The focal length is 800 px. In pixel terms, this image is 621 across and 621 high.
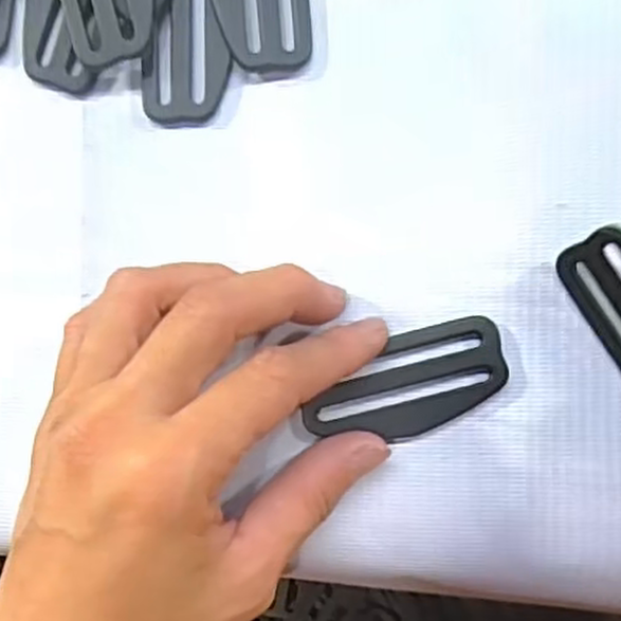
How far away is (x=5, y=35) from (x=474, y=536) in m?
0.206

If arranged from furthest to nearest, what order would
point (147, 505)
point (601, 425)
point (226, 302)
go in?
point (601, 425)
point (226, 302)
point (147, 505)

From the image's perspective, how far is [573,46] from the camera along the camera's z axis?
0.242 metres

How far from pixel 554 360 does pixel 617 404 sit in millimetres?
21

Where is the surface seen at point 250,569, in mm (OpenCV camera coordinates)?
(-16, 67, 200)

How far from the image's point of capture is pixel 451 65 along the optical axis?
244 mm

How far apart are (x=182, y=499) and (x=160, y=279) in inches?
2.35

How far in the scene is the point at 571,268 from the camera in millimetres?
231

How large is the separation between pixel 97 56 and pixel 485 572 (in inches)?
7.35

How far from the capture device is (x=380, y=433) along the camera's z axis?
0.231 m

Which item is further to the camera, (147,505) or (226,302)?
(226,302)

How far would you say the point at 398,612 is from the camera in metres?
0.387

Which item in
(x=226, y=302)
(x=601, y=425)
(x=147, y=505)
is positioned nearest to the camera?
(x=147, y=505)

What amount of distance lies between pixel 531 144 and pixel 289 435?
0.107m

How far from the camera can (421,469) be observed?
231 millimetres

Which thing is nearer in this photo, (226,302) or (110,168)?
(226,302)

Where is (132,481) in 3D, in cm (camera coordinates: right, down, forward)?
(-4.1, 3.9, 17.8)

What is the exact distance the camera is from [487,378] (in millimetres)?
231

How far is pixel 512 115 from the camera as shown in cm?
24.1

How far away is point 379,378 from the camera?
23.3 centimetres

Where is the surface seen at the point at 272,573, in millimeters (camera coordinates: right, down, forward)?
(-10, 69, 203)
